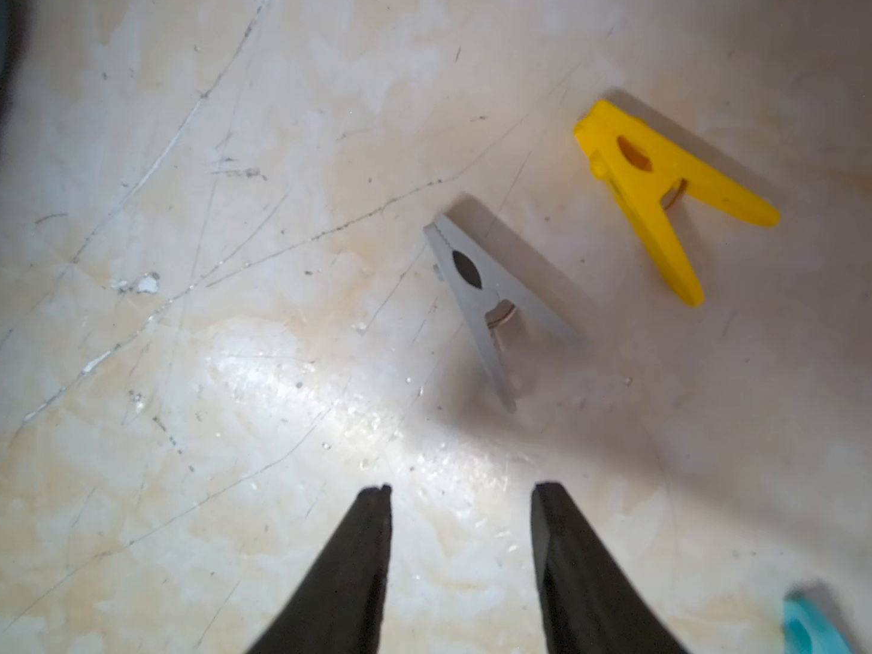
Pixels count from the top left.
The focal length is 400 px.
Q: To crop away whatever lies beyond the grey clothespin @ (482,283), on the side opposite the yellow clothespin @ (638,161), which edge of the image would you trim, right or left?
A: left
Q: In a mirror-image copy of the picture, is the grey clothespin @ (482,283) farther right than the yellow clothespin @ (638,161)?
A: yes
